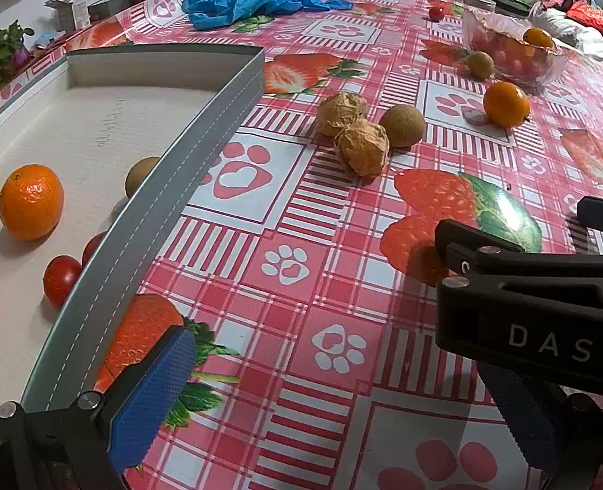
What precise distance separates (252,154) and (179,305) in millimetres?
93

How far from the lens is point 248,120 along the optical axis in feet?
0.655

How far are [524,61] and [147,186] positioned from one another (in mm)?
320

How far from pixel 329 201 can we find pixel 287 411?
9.5 cm

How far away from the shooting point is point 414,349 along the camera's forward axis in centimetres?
11.5

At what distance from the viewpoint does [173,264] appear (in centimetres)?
13.8

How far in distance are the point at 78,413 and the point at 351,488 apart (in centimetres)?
8.3

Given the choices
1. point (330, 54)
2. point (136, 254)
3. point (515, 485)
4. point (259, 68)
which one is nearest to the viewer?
point (515, 485)

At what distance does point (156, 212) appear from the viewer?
0.130 meters

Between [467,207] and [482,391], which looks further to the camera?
[467,207]

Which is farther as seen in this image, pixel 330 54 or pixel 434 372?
pixel 330 54

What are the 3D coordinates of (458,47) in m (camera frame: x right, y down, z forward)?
(0.172, -0.222, 0.303)

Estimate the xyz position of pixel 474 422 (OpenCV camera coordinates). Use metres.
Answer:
(0.059, 0.064, 0.097)

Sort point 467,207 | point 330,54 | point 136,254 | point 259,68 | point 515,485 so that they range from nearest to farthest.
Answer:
point 515,485
point 136,254
point 467,207
point 259,68
point 330,54

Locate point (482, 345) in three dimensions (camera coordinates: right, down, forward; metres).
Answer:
(0.043, 0.025, 0.070)

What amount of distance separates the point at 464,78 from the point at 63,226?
321mm

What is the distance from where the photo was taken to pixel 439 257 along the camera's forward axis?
0.138 metres

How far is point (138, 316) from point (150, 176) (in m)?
0.055

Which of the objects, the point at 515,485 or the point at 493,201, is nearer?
the point at 515,485

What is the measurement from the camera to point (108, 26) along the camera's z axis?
0.883ft

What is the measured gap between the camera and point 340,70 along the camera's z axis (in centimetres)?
24.3

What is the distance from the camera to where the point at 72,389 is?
3.56 inches

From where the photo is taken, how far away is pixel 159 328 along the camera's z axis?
4.75 inches
